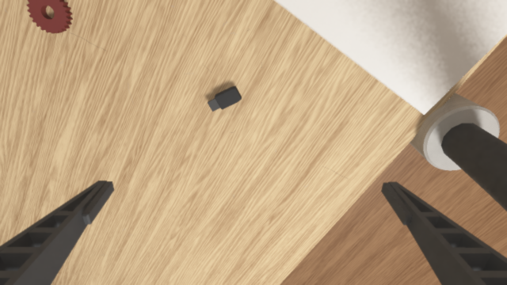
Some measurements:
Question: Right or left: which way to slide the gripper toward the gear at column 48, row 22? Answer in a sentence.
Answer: With the gripper as reference, the gear at column 48, row 22 sits to the left.

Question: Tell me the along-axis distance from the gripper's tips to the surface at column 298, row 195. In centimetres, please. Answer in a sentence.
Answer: The approach depth from the fingertips to the surface at column 298, row 195 is about 25.6cm.

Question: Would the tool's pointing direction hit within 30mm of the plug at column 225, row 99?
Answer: No.

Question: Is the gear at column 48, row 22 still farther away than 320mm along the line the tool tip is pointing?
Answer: No.

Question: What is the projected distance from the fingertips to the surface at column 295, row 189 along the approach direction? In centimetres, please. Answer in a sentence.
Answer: To be level with the surface at column 295, row 189, the gripper must still advance 25.7cm.

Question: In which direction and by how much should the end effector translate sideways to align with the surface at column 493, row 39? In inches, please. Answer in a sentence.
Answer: Laterally, the surface at column 493, row 39 lies away from the gripper tips by 8.2in to the right.

